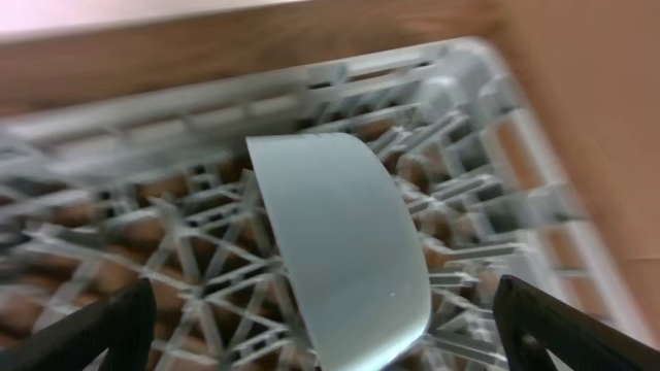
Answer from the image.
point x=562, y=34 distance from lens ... 39.6 cm
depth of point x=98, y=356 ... 7.2 cm
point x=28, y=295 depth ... 21.6 cm
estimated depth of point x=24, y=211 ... 22.0 cm
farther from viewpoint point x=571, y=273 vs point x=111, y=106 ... point x=571, y=273
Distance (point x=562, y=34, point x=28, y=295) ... 56.8 cm
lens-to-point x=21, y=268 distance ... 21.5 cm
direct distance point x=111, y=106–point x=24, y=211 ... 11.4 cm
